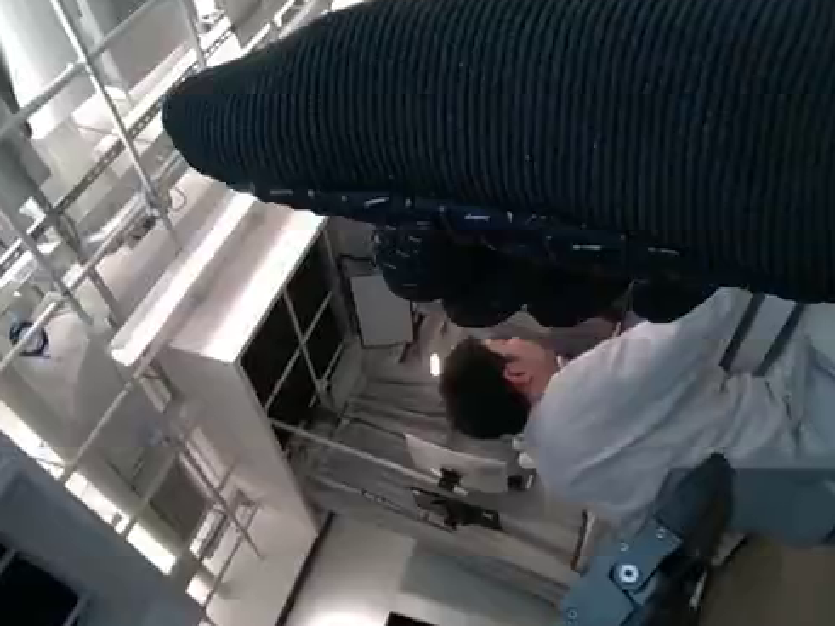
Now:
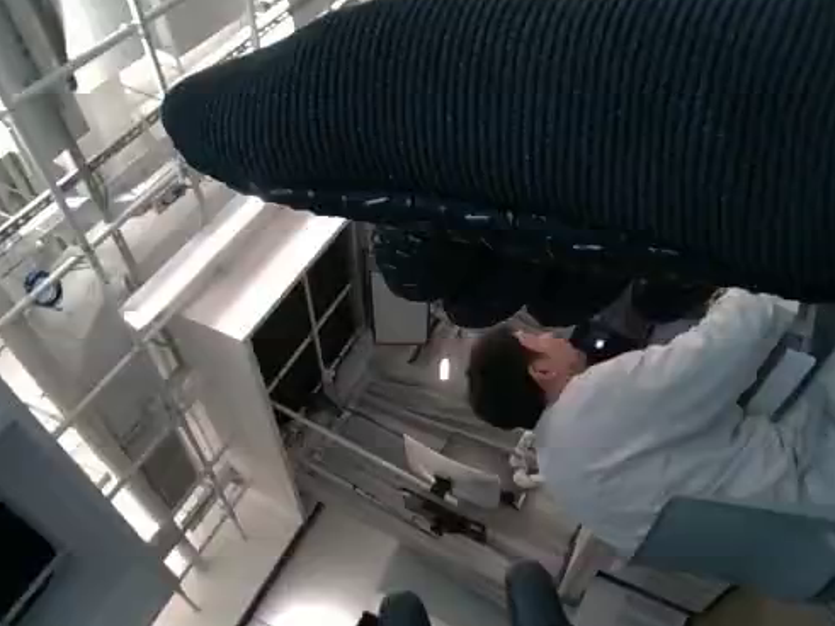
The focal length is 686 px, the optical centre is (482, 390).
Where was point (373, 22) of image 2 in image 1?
on the gripper
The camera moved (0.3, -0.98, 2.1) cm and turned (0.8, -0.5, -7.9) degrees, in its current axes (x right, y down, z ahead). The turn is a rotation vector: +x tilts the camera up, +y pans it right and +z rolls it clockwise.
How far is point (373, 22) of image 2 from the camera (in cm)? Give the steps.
Match in image 1: it moves with the camera, so can't triangulate
Depth ≈ 7.6 cm
